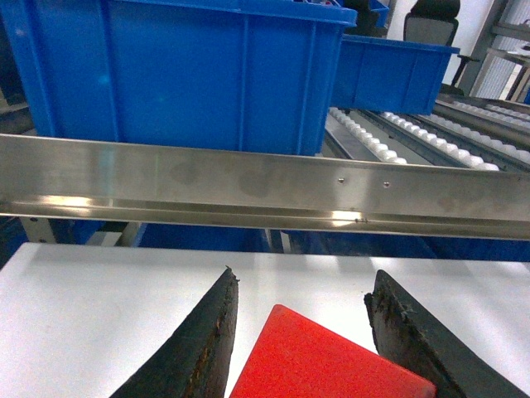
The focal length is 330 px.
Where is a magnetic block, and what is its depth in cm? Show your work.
Pixel: (411, 337)
Endpoints: (418, 374), (453, 334)
Apparent size = √((453 - 418)² + (374 - 334)²) = 53 px
Real size ≈ 1.2 cm
Depth = focal length · real size / apparent size = 330 · 1.2 / 53 = 7.5 cm
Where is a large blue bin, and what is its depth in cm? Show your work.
Pixel: (234, 75)
Endpoints: (15, 57), (333, 80)
Apparent size = √((333 - 15)² + (80 - 57)²) = 319 px
Real size ≈ 31.7 cm
Depth = focal length · real size / apparent size = 330 · 31.7 / 319 = 32.8 cm
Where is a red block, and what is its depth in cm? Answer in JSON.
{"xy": [299, 358], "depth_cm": 6.7}
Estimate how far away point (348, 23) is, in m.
0.327
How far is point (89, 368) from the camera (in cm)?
34.3
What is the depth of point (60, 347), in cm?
35.8
